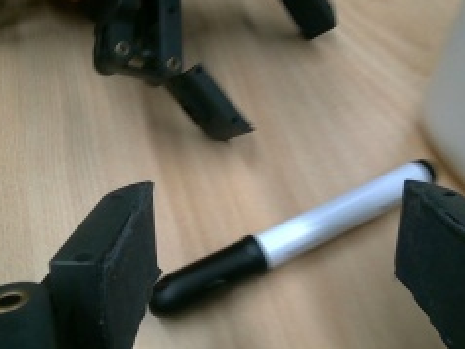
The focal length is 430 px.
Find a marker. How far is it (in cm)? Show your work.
Location: (265, 249)
Endpoints: (284, 223), (298, 254)
Size in the image = sqrt((298 - 284)^2 + (254 - 223)^2) = 34 px
Actual size: about 1.3 cm
Distance from the camera = focal length * actual size / size in the image = 430 * 1.3 / 34 = 16.4 cm
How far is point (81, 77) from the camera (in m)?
0.239
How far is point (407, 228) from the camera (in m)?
0.100
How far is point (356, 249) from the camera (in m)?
0.179
